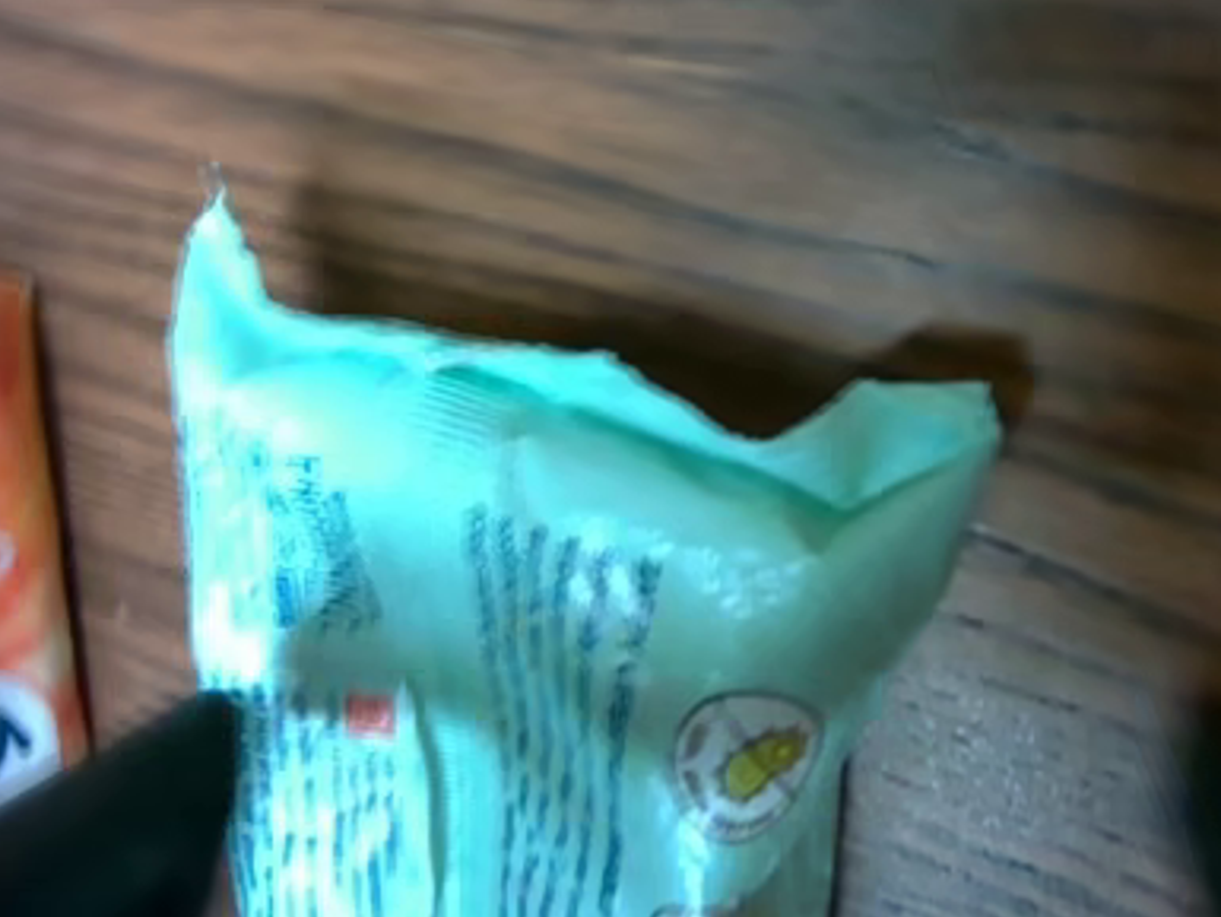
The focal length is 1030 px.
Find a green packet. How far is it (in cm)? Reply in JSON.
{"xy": [562, 604], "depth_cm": 8.2}
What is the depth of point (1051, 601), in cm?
9.8
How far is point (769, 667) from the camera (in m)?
0.079
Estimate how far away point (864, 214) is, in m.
0.094
